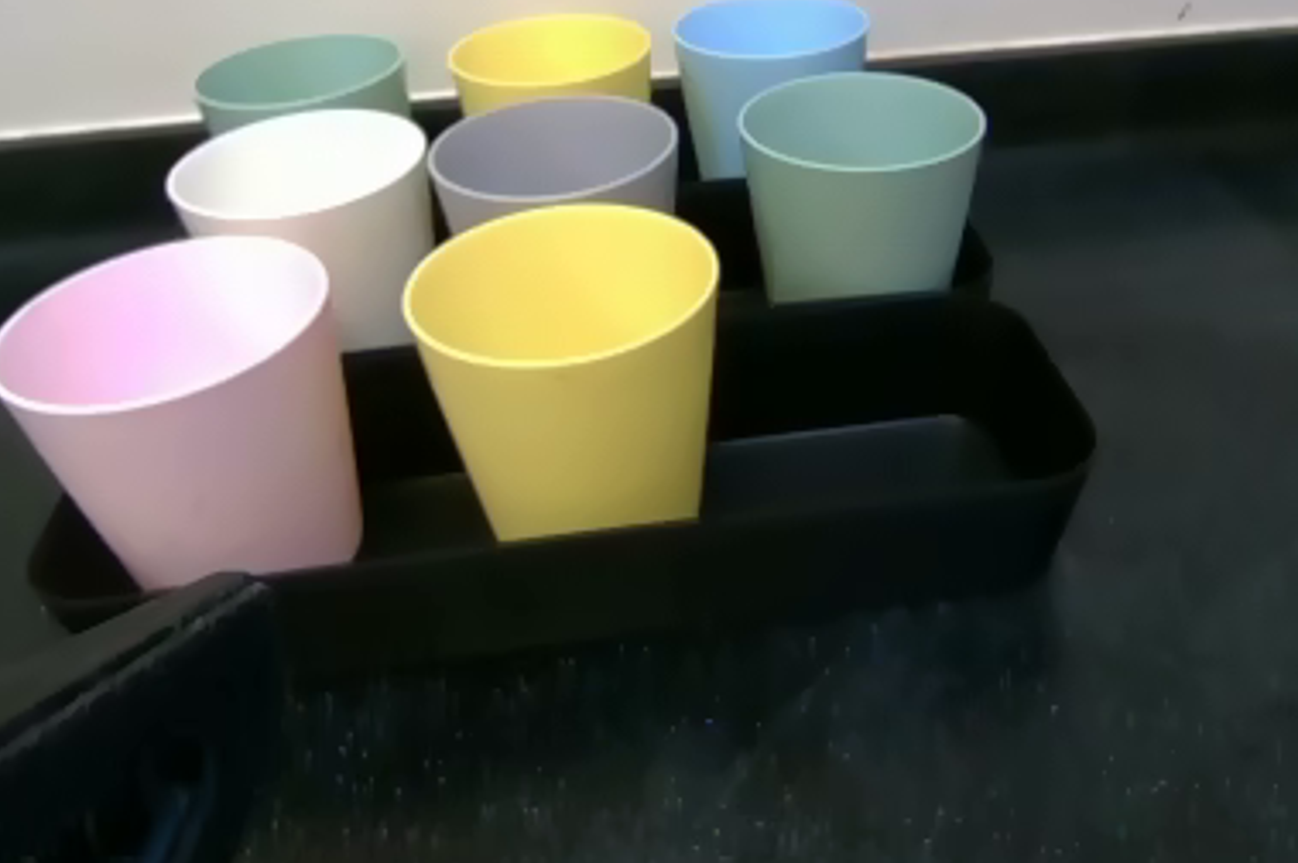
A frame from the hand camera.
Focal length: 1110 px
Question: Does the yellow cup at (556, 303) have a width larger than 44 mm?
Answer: yes

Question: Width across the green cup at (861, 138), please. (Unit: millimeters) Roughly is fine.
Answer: 66 mm

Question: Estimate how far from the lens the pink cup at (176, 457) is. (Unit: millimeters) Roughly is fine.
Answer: 239 mm

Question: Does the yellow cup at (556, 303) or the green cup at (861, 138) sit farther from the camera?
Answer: the green cup

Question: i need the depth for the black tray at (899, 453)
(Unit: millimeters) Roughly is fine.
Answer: 335 mm

